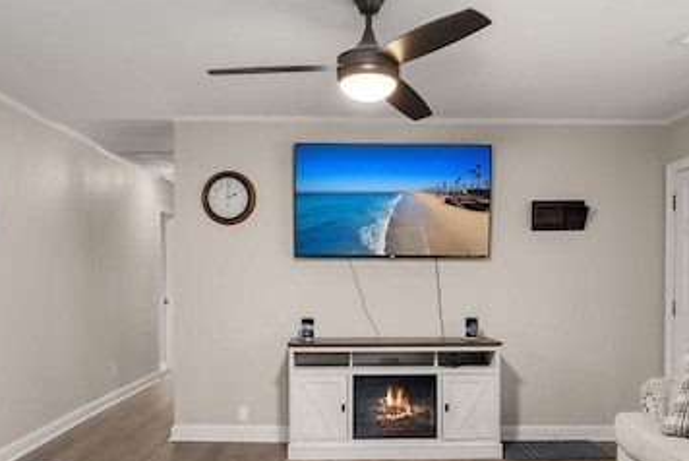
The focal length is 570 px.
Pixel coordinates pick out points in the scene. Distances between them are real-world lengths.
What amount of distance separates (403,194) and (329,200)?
1.84ft

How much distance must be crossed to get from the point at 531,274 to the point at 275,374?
2154mm

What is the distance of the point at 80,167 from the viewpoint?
5.12m

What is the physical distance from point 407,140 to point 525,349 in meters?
1.89

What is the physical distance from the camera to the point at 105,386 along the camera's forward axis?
5395 mm

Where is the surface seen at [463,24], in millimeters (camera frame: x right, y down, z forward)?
(438, -747, 2183)

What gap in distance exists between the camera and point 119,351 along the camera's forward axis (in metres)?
5.75

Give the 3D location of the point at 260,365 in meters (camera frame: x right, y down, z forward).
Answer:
(-0.65, 1.05, 4.38)

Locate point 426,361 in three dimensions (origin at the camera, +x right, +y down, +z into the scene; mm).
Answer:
(599, 960, 4090)

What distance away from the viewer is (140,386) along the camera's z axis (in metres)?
6.23

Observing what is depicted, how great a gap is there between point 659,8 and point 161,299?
6253 millimetres

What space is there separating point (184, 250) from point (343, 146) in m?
1.45

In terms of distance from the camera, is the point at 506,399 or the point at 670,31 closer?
the point at 670,31

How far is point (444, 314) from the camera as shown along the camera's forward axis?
4.44m

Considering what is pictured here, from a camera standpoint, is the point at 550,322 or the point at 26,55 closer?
the point at 26,55

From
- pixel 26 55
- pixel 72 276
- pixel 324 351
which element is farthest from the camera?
pixel 72 276

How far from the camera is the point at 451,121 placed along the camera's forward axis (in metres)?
4.57

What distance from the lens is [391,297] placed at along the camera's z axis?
443 centimetres

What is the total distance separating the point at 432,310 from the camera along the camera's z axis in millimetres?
4434

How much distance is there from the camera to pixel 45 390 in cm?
435

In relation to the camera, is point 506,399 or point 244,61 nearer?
point 244,61

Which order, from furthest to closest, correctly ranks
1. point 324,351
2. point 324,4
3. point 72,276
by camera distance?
1. point 72,276
2. point 324,351
3. point 324,4

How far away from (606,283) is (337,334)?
217 centimetres
